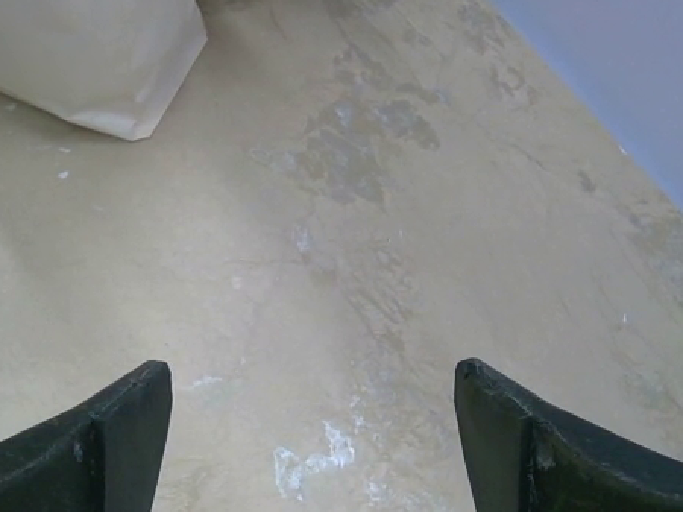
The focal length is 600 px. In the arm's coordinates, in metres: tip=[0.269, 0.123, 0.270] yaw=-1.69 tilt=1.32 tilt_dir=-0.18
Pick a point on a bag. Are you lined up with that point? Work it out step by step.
Bag: pixel (79, 25)
Where the gripper would land if lowered straight down: (226, 493)
Offset right in the image ≈ -0.111 m
Offset up in the image ≈ 0.250 m
Image right, in the arm's axes = (cos(yaw), sin(yaw)) = (cos(-1.69), sin(-1.69)) = (-0.119, -0.993)
Image up, in the arm's axes = (-sin(yaw), cos(yaw)) = (0.993, -0.119)
Move = offset right × image right + offset up × image up = -0.111 × (-0.119, -0.993) + 0.250 × (0.993, -0.119) = (0.261, 0.080) m
Goal = tip + move = (0.269, 0.123) + (0.261, 0.080) = (0.530, 0.203) m
Distance to move = √(0.261² + 0.080²) = 0.273 m
Lined up (within 0.02 m)? 0.273 ≥ 0.02, so no
